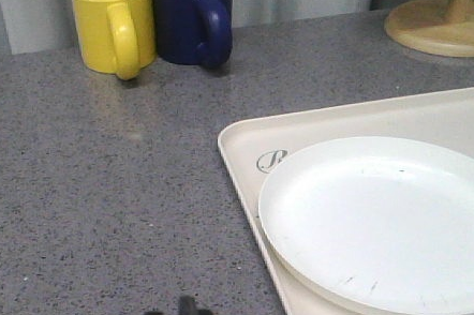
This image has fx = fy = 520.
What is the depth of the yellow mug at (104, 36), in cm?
56.8
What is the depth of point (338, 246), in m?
0.366
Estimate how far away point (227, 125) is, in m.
0.498
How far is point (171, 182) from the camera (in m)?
0.437
